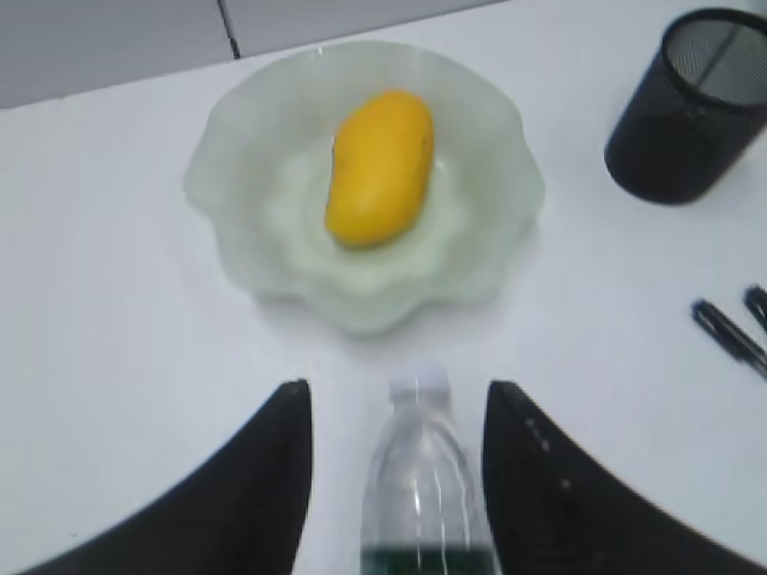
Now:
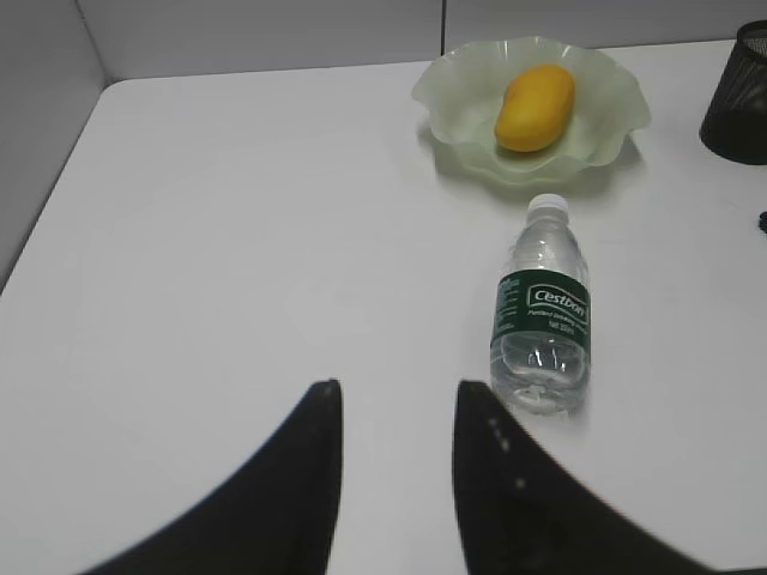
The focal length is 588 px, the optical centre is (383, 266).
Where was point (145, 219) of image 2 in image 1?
out of view
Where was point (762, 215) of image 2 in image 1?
[694, 305]
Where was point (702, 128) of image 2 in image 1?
[608, 153]
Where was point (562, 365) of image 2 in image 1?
out of view
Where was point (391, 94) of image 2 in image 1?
[168, 139]
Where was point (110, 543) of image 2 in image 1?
out of view
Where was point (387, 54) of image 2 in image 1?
[151, 61]
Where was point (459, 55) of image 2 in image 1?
[251, 90]
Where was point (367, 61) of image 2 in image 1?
[123, 76]
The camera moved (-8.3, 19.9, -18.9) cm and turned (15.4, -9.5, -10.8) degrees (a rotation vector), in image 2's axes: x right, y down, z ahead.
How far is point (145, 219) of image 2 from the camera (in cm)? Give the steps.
Match in image 1: out of view, so can't triangulate
Depth ≈ 53.2 cm
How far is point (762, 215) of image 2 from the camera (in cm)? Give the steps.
Match in image 1: (694, 305)
Lens distortion: small
Without the rotation = (694, 305) rotated by (-15.4, 9.5, 10.8) degrees = (831, 566)
Shift in y = 566 - 215 = 351 px
Pixels from centre = 566 - 266 = 300 px
Depth = (focal length · move down - pixels from centre · move ahead) / shift = (588 · 19.9 - 300 · (-18.9)) / 351 = (11701.2 - (-5670)) / 351 = 17371.2 / 351 = 49.5 cm
